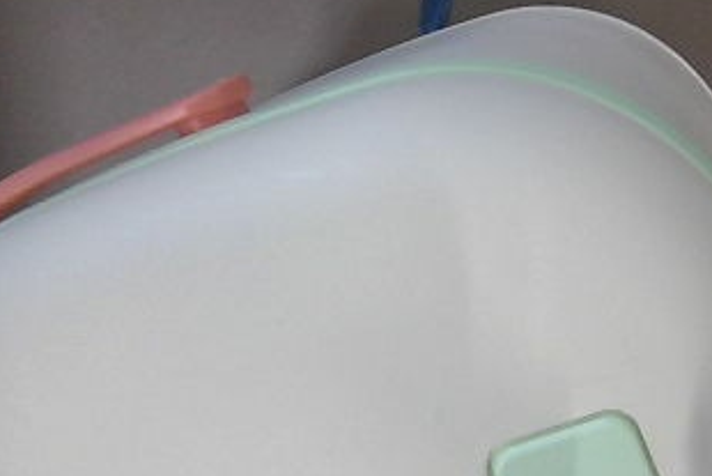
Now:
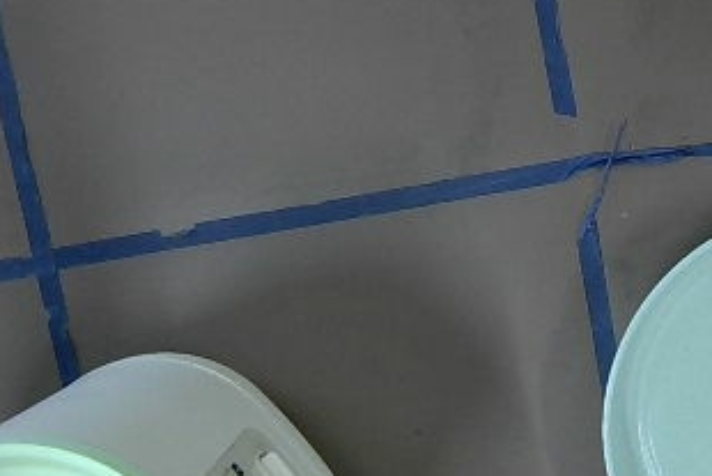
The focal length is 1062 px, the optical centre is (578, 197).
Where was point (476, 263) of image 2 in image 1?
out of view
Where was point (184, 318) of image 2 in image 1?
out of view
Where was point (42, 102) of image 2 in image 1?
out of view
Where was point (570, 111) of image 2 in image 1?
out of view
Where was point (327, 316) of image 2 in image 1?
out of view
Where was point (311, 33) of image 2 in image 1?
out of view
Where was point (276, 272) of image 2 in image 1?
out of view
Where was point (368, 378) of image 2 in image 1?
out of view
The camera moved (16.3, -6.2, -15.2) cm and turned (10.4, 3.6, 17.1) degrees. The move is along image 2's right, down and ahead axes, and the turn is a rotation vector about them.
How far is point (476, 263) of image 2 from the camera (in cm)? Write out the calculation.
Same point in image 1: out of view, so can't triangulate
Depth ≈ 49.2 cm
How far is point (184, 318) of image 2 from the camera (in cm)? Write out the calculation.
Same point in image 1: out of view, so can't triangulate
Depth ≈ 49.2 cm
